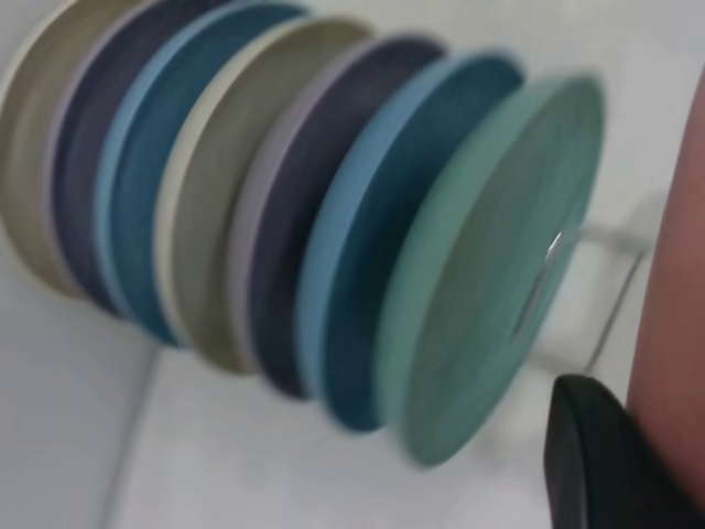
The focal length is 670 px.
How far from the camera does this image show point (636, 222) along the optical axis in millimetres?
401

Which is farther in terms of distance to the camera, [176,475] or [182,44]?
[176,475]

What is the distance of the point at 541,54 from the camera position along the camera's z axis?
430mm

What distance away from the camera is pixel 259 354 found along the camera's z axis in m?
0.275

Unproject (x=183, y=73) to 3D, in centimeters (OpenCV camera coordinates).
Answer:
(-7.5, -8.5, 29.0)

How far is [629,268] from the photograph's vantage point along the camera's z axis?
1.315 feet

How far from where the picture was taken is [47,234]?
32.1 cm

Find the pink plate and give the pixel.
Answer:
[676, 321]

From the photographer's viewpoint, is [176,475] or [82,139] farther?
[176,475]

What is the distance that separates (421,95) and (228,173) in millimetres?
86

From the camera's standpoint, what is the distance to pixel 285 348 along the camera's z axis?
0.929ft

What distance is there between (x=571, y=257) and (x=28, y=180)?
0.952ft

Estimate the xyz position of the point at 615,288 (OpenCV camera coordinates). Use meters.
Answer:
(0.151, 0.009, 0.403)

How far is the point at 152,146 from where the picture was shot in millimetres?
289

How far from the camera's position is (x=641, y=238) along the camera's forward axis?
0.399 metres

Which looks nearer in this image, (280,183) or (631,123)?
(280,183)

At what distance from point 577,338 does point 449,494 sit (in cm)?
12.8

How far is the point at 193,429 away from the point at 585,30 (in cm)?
38.7
